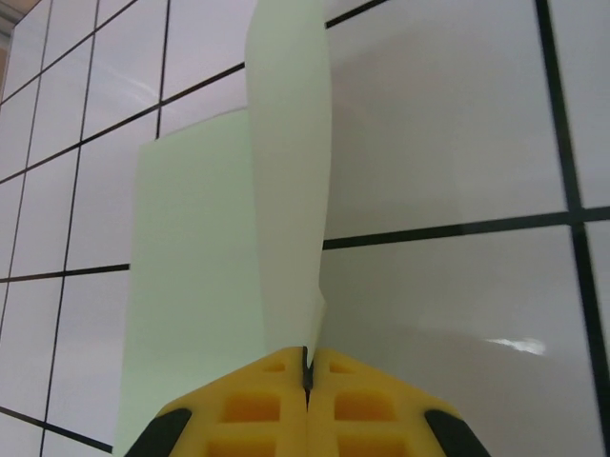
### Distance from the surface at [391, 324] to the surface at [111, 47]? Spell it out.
twenty-nine centimetres

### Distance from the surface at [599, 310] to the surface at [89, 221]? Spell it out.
twenty-eight centimetres

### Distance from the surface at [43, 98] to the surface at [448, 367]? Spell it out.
forty-one centimetres

